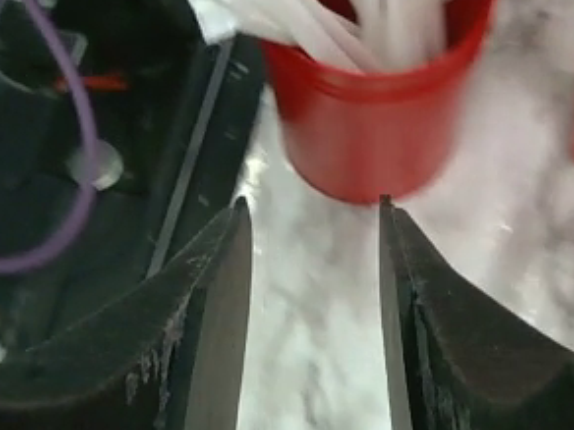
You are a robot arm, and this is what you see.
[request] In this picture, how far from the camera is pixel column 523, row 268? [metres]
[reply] Maybe 0.422 m.
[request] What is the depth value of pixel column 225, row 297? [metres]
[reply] 0.119 m.
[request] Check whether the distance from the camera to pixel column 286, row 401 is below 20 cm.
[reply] no
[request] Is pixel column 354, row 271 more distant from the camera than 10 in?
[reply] yes
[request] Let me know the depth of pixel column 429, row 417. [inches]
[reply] 2.9 in or so.
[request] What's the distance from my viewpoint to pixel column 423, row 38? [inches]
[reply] 14.2 in from the camera.
